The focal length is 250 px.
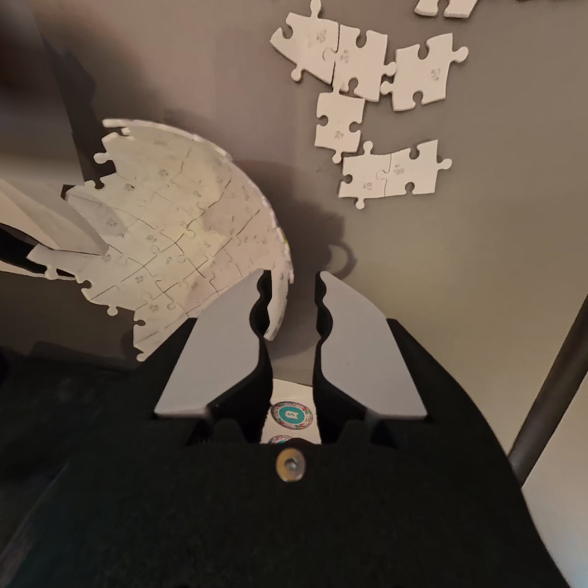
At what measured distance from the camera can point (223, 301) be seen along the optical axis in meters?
0.101

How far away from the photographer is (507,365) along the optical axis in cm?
19.5

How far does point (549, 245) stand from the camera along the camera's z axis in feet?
0.515

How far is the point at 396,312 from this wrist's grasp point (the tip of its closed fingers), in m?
0.100

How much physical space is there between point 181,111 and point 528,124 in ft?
0.678

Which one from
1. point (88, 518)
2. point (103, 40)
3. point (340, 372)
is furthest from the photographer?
point (103, 40)

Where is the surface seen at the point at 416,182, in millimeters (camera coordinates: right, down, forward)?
(76, -69, 153)

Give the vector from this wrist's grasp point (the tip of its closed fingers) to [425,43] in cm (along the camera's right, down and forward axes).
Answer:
(6.9, -12.1, -1.4)

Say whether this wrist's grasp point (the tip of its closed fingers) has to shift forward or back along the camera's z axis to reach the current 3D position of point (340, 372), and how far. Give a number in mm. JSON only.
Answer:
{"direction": "back", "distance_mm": 70}

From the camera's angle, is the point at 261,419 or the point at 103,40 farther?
the point at 261,419

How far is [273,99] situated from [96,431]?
0.596 ft

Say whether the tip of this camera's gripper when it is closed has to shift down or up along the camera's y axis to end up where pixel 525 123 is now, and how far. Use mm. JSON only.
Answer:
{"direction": "up", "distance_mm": 83}

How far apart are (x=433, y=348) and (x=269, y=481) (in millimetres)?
195

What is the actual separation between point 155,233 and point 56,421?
0.208 meters

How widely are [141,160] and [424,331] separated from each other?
8.69 inches

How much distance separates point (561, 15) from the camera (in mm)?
117

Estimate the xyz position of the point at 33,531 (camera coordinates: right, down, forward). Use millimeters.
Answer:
(-189, 172, 179)

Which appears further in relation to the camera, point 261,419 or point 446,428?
point 261,419

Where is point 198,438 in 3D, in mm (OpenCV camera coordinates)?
(-23, 35, 60)

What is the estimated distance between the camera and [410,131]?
0.479ft

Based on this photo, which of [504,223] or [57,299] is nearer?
[504,223]

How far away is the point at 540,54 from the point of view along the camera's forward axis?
0.124m

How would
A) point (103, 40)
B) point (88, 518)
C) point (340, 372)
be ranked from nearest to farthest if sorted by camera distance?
point (88, 518)
point (340, 372)
point (103, 40)

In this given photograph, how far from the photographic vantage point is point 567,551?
273mm

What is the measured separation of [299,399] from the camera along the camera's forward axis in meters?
0.252

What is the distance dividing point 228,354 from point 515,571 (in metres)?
0.072

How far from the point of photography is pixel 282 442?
28.6 cm
